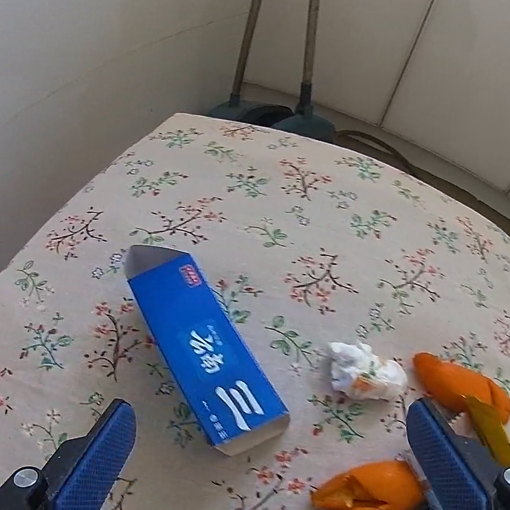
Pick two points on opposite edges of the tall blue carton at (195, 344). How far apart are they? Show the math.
True size ≈ 3.8 cm
Opposite edges: (166, 362), (232, 324)
Size in the image = √((232 - 166)² + (362 - 324)²) = 76 px
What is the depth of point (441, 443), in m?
0.085
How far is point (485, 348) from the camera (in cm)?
27.4
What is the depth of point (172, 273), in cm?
19.2
